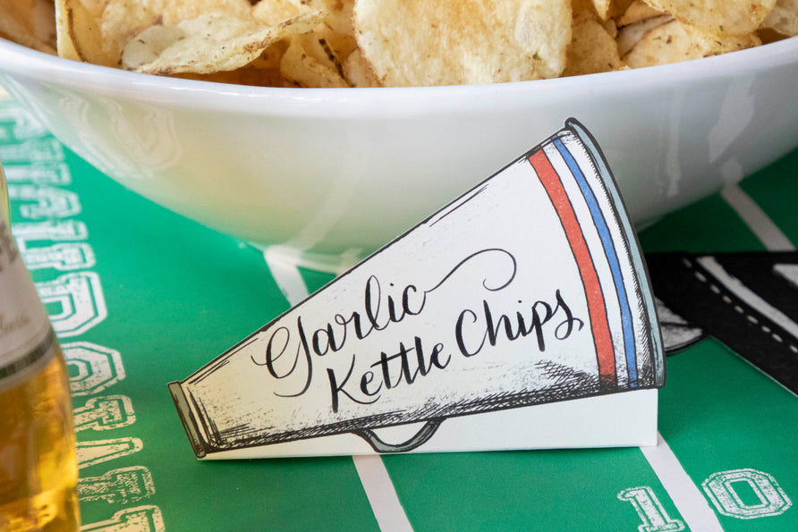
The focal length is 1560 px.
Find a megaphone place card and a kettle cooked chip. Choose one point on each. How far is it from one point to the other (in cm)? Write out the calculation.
Megaphone place card: at (458, 332), depth ≈ 36.8 cm
Kettle cooked chip: at (466, 6), depth ≈ 39.7 cm
Offset in the image plane ≈ 8.1 cm
Depth offset = 39.7 − 36.8 = 2.9 cm
Straight-line distance = √(offset in the image plane² + depth offset²) = √(8.1² + 2.9²) = 8.6 cm
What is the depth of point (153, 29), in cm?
41.3
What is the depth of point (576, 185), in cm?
35.7
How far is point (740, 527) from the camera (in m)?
0.355
